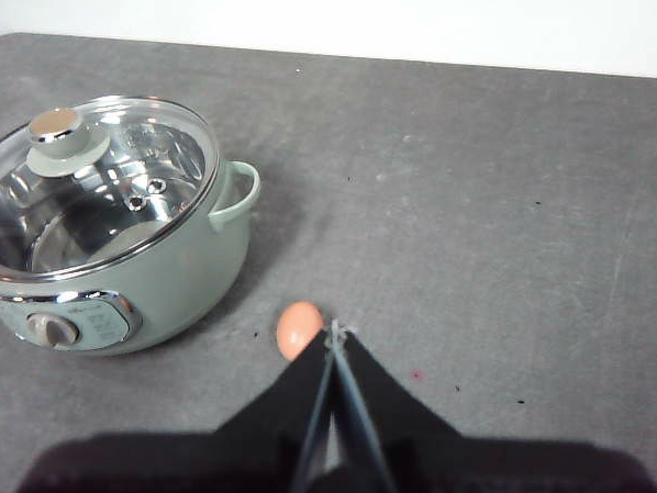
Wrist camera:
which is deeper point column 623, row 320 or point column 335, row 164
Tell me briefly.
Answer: Point column 335, row 164, by depth.
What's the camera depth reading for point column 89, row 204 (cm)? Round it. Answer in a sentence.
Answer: Its depth is about 52 centimeters.
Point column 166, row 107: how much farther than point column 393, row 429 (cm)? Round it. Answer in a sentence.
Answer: Point column 166, row 107 is 41 centimeters farther back.
